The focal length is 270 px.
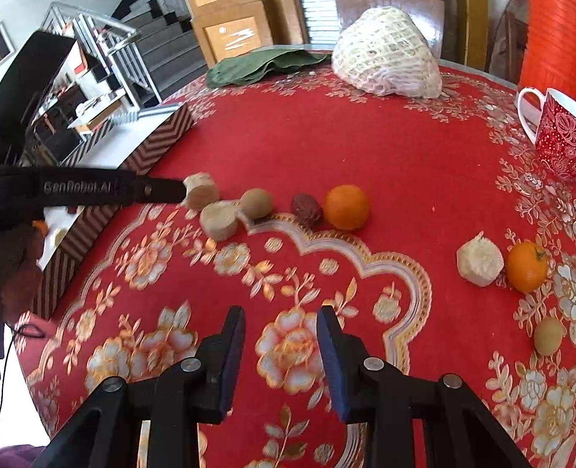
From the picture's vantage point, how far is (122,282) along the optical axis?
0.200 metres

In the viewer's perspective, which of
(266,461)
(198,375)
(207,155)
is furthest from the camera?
(207,155)

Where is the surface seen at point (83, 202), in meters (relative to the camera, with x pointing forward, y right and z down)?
(0.091, -0.089, -0.015)

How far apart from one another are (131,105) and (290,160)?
2.425 m

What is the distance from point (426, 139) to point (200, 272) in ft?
0.830

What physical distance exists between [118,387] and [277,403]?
97mm

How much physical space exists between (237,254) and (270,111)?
8.54 inches

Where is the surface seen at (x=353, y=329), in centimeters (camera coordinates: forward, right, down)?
(14.8, 3.9, 5.6)

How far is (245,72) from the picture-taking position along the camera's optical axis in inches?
16.18

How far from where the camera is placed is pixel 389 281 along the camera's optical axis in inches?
6.35

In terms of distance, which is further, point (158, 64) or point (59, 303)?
point (158, 64)

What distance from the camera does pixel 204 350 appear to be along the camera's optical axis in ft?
0.277

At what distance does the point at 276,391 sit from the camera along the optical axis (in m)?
0.132

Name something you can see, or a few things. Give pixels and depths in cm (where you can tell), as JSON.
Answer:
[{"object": "green cloth", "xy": [266, 63], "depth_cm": 37.6}, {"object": "orange jug", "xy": [559, 27]}, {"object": "mug", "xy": [564, 137]}]

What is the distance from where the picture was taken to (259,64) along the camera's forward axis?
15.23 inches

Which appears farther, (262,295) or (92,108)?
(92,108)

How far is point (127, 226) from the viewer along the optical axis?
242 mm

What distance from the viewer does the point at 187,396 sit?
0.202ft
